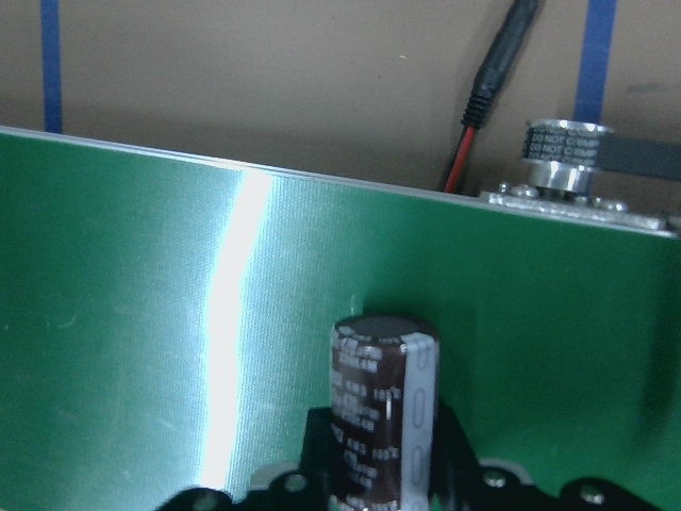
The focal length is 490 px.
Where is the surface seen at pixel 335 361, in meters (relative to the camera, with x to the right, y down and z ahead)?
(-0.003, 0.031, 0.141)

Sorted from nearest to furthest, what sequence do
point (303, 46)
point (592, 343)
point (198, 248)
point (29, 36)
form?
point (592, 343) → point (198, 248) → point (303, 46) → point (29, 36)

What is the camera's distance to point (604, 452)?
0.465 feet

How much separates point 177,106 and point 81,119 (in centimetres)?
5.2

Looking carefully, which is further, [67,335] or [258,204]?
[67,335]

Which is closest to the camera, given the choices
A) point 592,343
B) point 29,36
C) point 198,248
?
point 592,343

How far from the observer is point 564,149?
156 mm

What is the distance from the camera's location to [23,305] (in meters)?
0.180

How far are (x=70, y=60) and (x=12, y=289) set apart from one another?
0.387ft

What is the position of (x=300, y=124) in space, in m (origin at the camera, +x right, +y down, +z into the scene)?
(-0.020, -0.056, 0.215)

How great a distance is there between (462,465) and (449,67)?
0.491ft

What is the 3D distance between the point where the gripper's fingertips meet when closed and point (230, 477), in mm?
56

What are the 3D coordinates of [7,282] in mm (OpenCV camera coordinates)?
(-124, 11, 180)

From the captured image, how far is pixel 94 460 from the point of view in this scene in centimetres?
18.3

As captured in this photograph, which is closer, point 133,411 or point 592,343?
point 592,343

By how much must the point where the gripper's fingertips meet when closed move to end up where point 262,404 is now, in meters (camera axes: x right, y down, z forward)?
(-0.039, -0.009, 0.005)

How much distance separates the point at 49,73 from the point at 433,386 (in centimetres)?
23.1

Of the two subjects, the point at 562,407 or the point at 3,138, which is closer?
the point at 562,407

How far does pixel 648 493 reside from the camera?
5.55 inches

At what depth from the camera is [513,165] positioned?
0.654 feet

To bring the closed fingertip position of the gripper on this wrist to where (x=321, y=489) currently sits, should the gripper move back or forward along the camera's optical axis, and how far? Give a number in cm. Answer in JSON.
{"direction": "back", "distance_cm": 4.7}

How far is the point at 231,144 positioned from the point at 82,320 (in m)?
0.097

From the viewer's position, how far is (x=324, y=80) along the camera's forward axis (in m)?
0.210

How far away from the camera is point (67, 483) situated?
0.187 metres

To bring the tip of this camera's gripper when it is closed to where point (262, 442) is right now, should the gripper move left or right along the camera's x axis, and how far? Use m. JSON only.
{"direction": "left", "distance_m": 0.040}

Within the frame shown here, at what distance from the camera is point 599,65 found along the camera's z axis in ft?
0.614

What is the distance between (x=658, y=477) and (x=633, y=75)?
0.141 m
